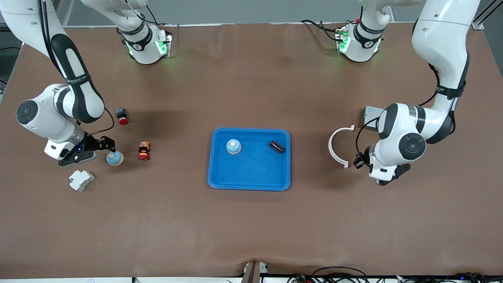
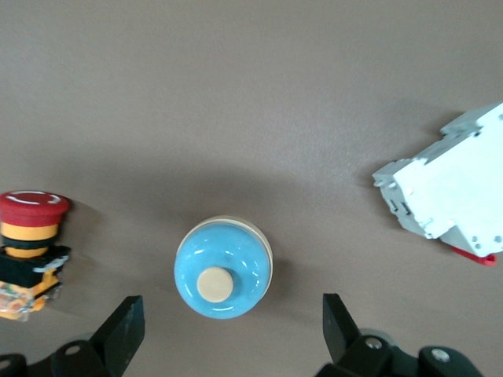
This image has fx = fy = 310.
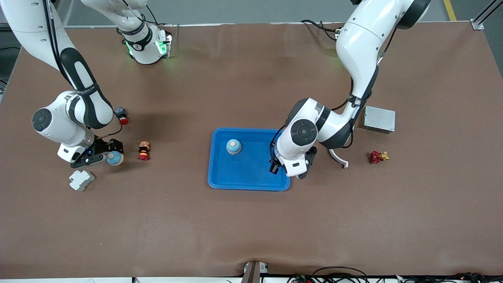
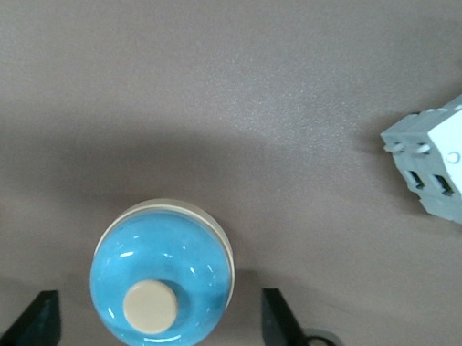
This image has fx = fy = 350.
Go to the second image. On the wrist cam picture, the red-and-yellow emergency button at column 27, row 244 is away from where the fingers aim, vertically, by 1 in up.
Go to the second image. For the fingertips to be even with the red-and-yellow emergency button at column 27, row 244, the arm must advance 1 in.
